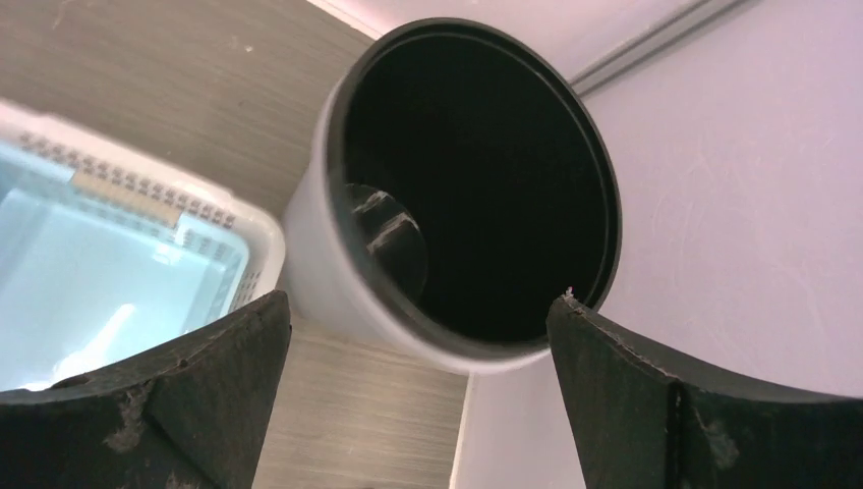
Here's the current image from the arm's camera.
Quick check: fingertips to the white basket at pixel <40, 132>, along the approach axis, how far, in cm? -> approx. 18.9 cm
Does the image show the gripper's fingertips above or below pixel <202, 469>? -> above
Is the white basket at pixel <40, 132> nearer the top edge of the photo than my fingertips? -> yes
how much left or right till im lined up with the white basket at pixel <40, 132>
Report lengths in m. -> left: 0.279 m
